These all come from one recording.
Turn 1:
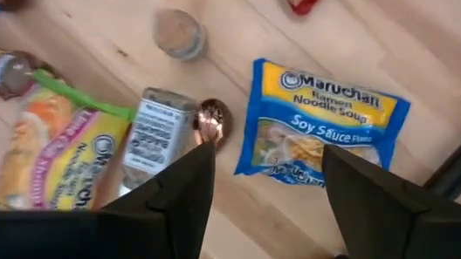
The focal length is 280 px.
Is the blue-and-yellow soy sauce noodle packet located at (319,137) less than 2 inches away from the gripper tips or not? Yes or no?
no

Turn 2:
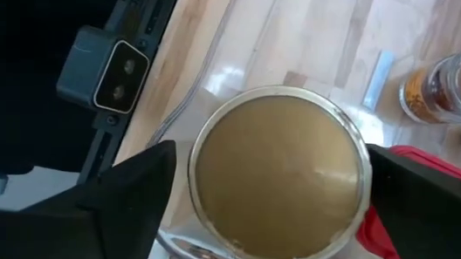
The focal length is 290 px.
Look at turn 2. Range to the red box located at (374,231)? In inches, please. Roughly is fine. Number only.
4

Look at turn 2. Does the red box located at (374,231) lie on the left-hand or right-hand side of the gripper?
right

